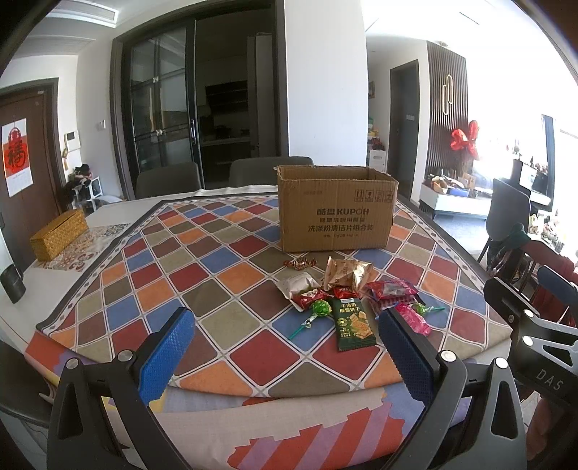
- the red-purple pack at [391, 291]/pixel [381, 182] closer to camera: The red-purple pack at [391, 291].
- straight-line distance the open cardboard box at [335, 213] to the gold crinkled bag at [346, 276]: 12.9 centimetres.
- straight-line distance the pink packet at [414, 319] to the small wrapped candy at [299, 263]: 22.0 centimetres.
- the pink packet at [414, 319] z distance from camera: 25.5 centimetres.
- greater camera distance (the dark green cracker pack at [353, 323], the gold crinkled bag at [346, 276]): The gold crinkled bag.
- 3D distance between the red-purple pack at [391, 291] and the dark green cracker pack at [353, 323]: 8.8 centimetres.
